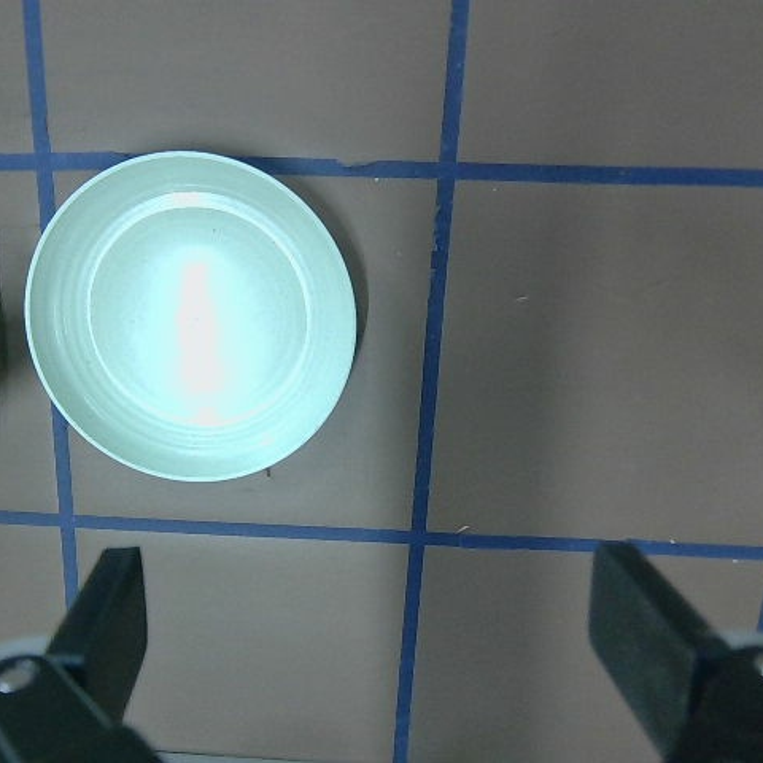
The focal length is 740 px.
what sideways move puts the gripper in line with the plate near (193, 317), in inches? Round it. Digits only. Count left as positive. +4
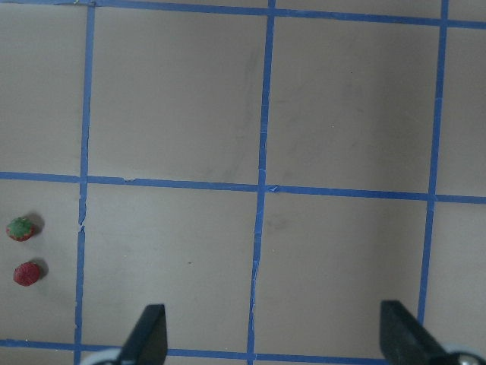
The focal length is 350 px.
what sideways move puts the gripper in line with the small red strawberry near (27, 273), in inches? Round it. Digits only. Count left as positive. +12
